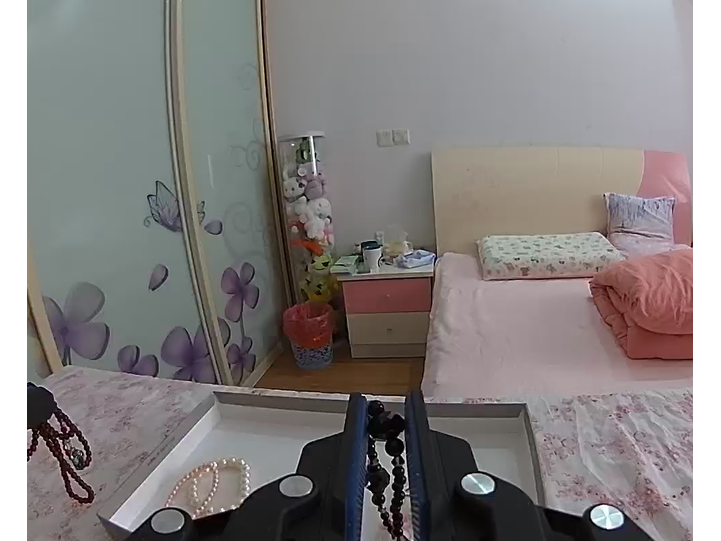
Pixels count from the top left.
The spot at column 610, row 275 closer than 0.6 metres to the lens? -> no
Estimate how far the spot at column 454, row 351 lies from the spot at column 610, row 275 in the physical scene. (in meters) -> 0.60
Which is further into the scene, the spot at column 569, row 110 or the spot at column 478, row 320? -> spot at column 569, row 110
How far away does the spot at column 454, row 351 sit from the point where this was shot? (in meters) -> 1.19
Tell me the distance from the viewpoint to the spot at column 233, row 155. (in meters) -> 1.91
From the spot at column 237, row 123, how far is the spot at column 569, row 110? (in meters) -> 1.72
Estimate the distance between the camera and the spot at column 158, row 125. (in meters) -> 1.39
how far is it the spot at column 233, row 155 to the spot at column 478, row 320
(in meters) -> 1.35
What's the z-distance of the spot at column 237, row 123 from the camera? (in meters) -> 1.95
